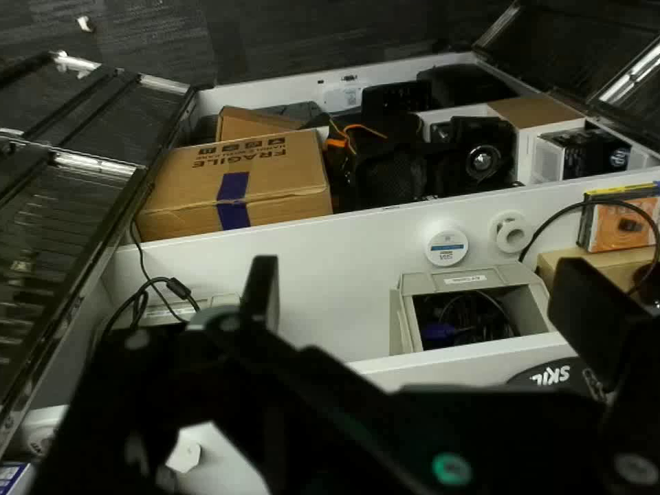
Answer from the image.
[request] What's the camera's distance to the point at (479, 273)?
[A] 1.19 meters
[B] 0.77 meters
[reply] B
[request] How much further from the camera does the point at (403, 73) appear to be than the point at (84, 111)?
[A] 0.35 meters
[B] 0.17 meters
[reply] A
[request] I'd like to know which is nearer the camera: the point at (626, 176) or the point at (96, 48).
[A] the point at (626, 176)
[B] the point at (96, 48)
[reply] A
